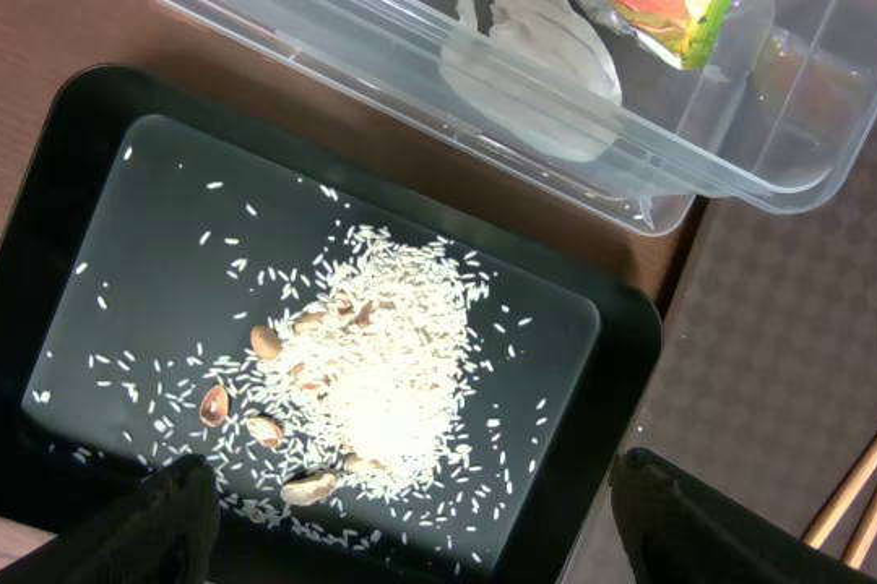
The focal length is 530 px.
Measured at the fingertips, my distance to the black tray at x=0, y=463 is 0.234 m.
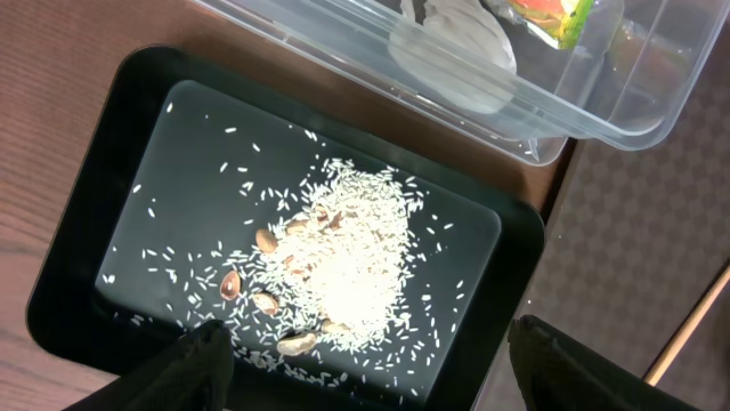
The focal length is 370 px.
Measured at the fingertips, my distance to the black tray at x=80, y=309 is 0.237 m.
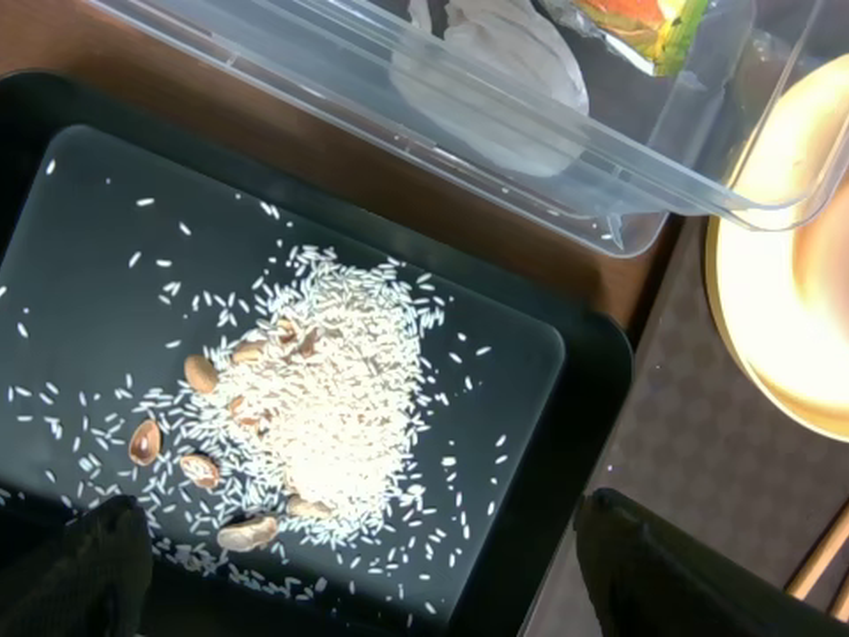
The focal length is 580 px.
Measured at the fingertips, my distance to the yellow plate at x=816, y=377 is 0.301 m.
